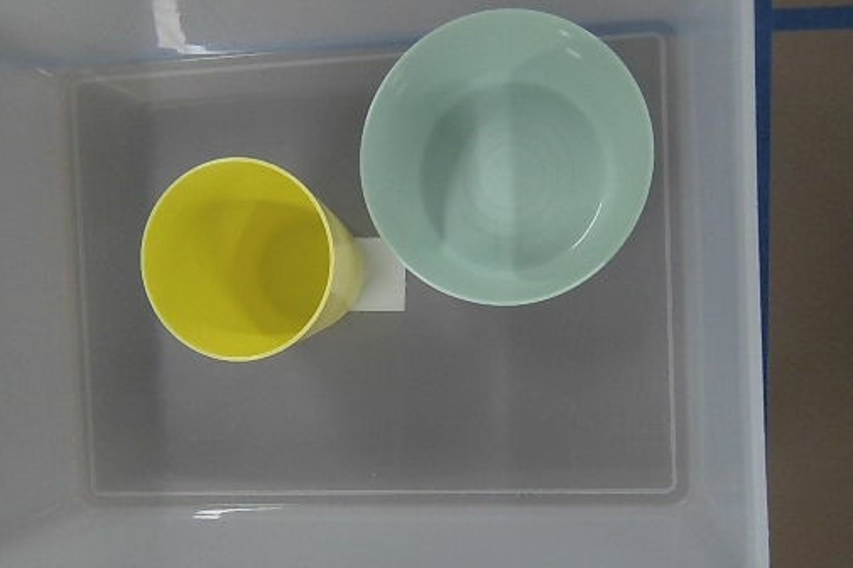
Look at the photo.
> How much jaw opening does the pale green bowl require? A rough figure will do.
12cm.
